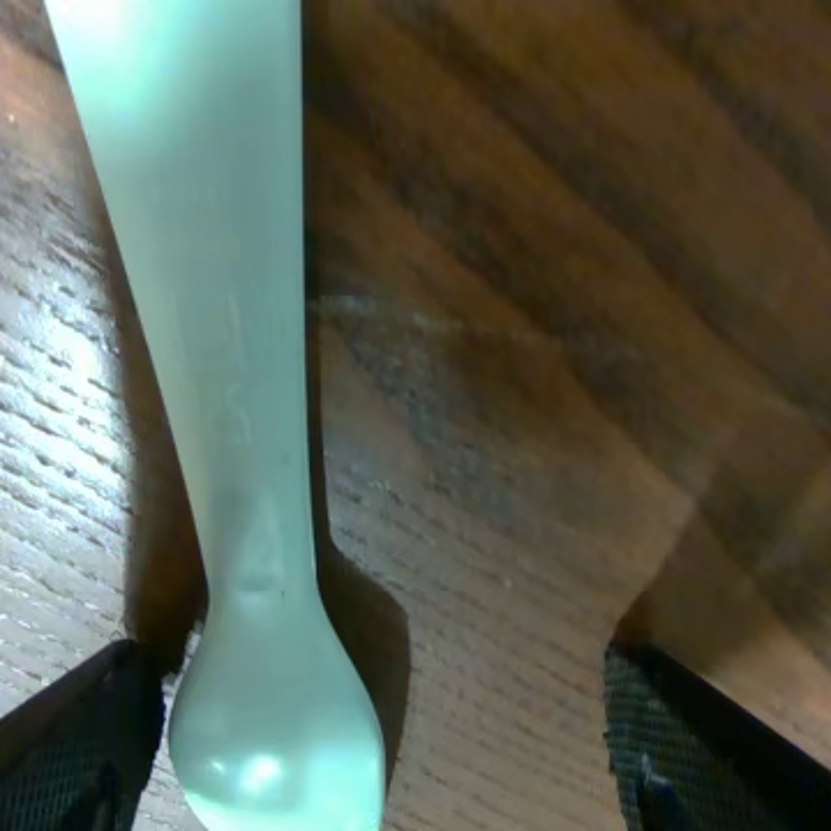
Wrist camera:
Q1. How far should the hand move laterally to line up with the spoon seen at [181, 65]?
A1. left by 1.5 cm

